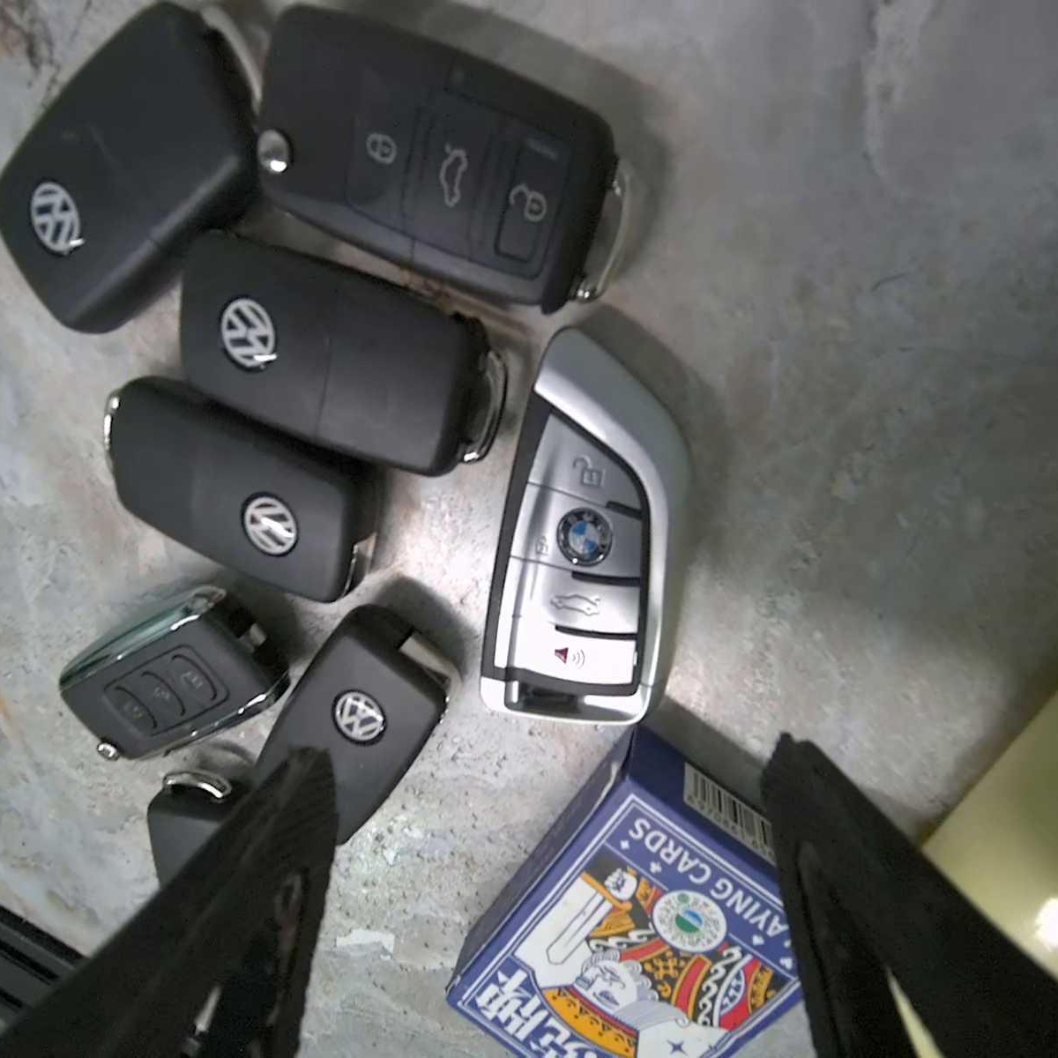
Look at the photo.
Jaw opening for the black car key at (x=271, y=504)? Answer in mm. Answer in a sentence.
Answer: The real-world width of the black car key at (x=271, y=504) is close to 32 mm.
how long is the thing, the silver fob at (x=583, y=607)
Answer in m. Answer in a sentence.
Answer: The estimate for the length of the silver fob at (x=583, y=607) is 0.071 m.
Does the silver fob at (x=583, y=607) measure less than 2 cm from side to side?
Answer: no
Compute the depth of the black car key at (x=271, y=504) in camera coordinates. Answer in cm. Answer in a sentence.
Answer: The black car key at (x=271, y=504) lies at roughly 13.1 cm from the camera.
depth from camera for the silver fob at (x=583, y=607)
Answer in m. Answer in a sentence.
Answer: In camera coordinates, the silver fob at (x=583, y=607) has a depth of 0.123 m.
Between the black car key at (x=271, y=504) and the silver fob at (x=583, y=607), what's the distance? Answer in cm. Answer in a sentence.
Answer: The Euclidean distance from the black car key at (x=271, y=504) to the silver fob at (x=583, y=607) measures 7.1 cm.
